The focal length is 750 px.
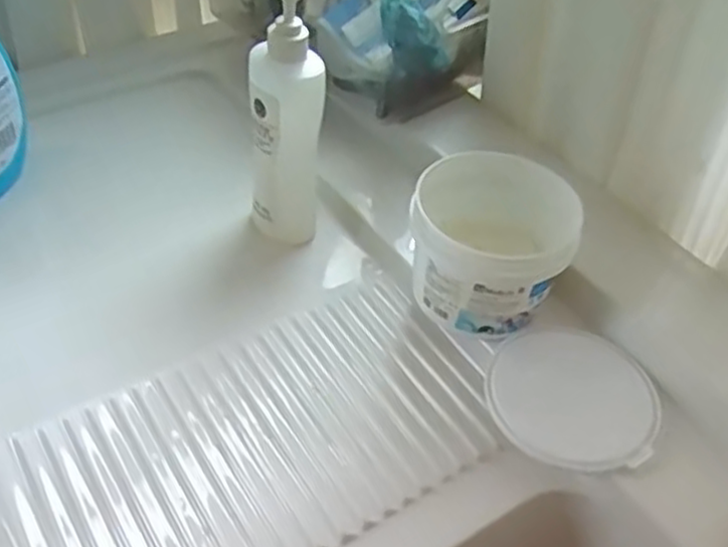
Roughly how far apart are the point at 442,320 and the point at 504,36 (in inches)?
12.02

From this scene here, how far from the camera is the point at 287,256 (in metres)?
0.712

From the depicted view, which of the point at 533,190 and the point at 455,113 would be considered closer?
the point at 533,190

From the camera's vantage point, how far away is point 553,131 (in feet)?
2.384

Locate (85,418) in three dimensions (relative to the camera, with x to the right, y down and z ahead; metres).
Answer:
(-0.202, 0.106, 0.544)

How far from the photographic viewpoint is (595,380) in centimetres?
57.0

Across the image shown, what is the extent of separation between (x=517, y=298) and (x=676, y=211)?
0.588 feet

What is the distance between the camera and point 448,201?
63.0cm

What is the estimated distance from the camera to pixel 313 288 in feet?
2.463

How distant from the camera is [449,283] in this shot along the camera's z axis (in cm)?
55.9

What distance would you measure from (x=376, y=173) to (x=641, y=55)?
31.0cm

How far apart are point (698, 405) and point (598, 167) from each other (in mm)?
228

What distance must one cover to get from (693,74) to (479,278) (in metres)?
0.215

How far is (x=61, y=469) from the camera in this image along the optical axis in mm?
545

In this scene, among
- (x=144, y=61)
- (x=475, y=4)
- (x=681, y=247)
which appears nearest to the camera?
(x=681, y=247)

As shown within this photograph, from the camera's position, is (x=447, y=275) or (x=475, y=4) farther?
(x=475, y=4)

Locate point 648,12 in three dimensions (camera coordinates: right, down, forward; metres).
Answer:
(0.219, -0.202, 0.579)

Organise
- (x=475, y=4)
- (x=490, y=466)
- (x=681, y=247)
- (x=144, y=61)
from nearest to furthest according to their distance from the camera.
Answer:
1. (x=490, y=466)
2. (x=681, y=247)
3. (x=475, y=4)
4. (x=144, y=61)

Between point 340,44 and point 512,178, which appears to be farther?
point 340,44

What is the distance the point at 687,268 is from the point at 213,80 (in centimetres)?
59.0

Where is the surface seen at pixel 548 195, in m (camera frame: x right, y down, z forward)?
(0.142, -0.060, 0.578)

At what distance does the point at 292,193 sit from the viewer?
0.669 m

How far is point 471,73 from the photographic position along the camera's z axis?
0.785 meters
